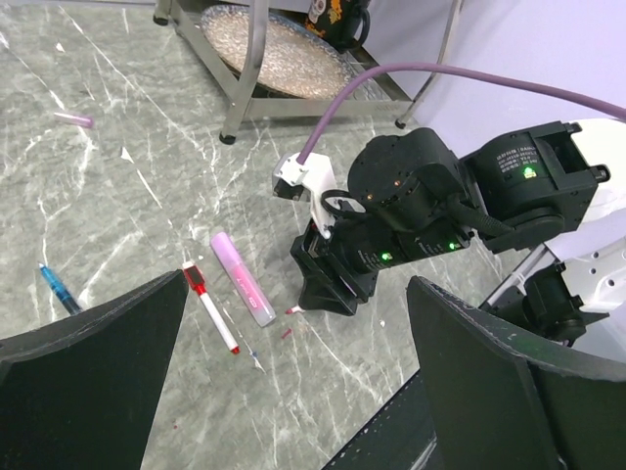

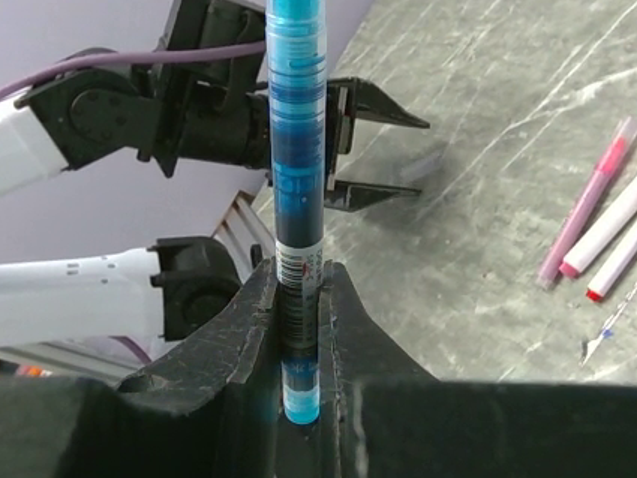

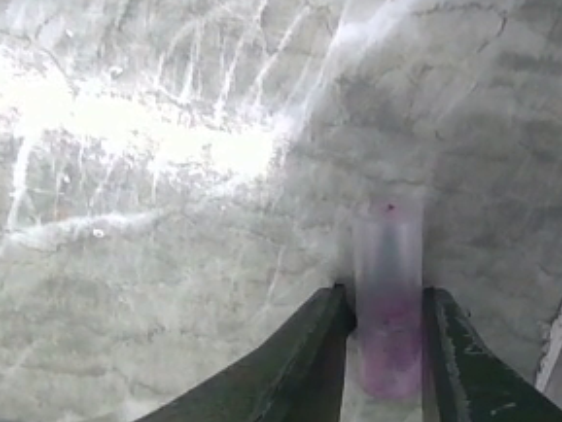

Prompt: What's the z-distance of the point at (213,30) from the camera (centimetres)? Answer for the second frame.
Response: 37.8 centimetres

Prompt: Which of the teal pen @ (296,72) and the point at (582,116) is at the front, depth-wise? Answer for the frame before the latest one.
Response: the teal pen @ (296,72)

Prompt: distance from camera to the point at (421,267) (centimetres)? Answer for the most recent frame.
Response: 14.5 centimetres

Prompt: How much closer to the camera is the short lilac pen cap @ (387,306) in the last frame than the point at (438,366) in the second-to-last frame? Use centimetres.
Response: 27.1 centimetres

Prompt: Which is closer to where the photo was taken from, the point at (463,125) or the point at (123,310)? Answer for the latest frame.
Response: the point at (463,125)

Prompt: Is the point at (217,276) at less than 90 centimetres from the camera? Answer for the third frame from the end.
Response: yep

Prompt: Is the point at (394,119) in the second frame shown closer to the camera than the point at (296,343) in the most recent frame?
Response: nope

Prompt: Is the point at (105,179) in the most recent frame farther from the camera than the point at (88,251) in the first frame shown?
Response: nope

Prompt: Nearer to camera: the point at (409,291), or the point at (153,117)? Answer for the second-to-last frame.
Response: the point at (153,117)

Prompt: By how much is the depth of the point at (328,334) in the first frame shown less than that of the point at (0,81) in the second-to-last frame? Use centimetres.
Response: 18.5 centimetres

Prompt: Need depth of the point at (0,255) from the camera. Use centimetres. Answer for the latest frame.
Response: 15.9 centimetres

